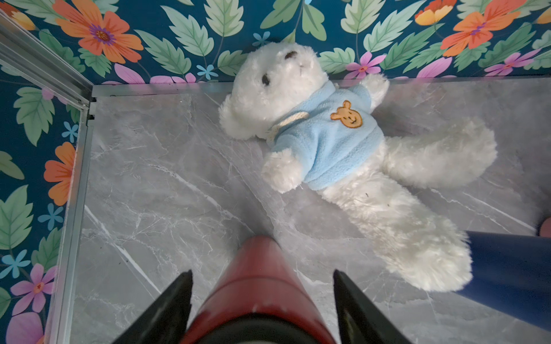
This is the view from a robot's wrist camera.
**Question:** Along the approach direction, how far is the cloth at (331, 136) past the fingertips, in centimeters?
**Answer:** 12.9

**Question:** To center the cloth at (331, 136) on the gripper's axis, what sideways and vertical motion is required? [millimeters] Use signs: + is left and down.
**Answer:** [-67, -30]

